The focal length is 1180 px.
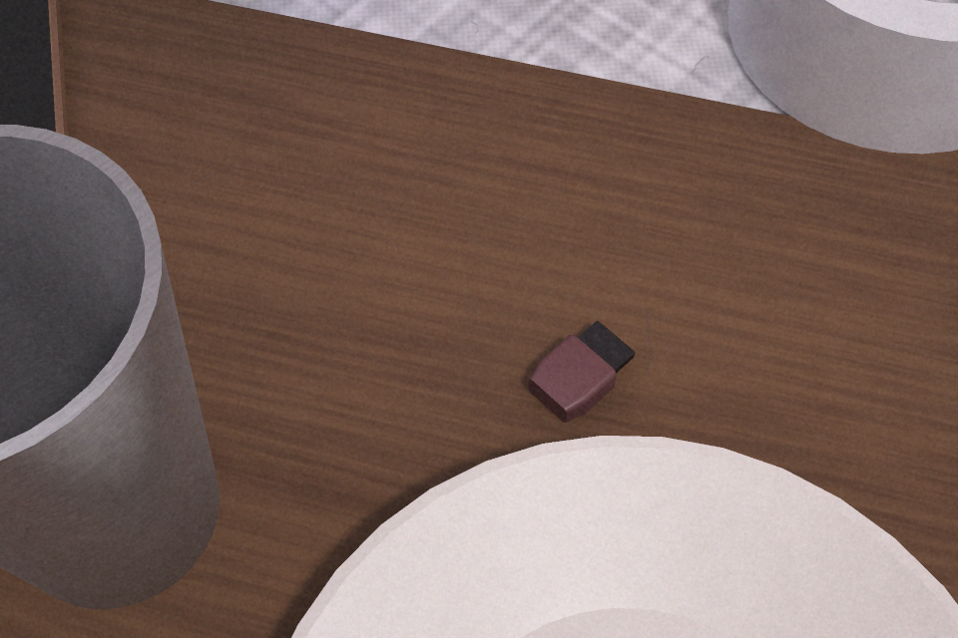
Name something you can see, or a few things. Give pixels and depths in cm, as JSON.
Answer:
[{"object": "cup", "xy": [137, 427], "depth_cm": 22.0}]

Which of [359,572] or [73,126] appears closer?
[359,572]

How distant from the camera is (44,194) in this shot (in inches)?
9.49

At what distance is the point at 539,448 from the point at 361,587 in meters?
0.05

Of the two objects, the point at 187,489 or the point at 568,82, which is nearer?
the point at 187,489

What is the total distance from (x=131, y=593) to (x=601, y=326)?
0.14m

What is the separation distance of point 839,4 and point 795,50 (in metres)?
0.02

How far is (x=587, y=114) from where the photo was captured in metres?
0.37

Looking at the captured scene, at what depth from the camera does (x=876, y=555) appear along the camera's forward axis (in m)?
0.27

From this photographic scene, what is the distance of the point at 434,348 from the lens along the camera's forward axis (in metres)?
0.33

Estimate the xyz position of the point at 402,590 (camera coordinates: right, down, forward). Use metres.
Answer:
(-0.018, 0.063, 0.275)

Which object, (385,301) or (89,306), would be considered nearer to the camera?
(89,306)

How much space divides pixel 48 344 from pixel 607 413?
0.468 ft

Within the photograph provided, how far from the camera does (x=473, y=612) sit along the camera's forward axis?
280 mm

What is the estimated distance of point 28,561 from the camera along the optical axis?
245mm

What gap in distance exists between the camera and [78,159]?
22.7 centimetres

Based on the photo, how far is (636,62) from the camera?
15.08 inches

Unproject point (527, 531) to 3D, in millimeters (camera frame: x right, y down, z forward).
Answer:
(12, 51, 285)
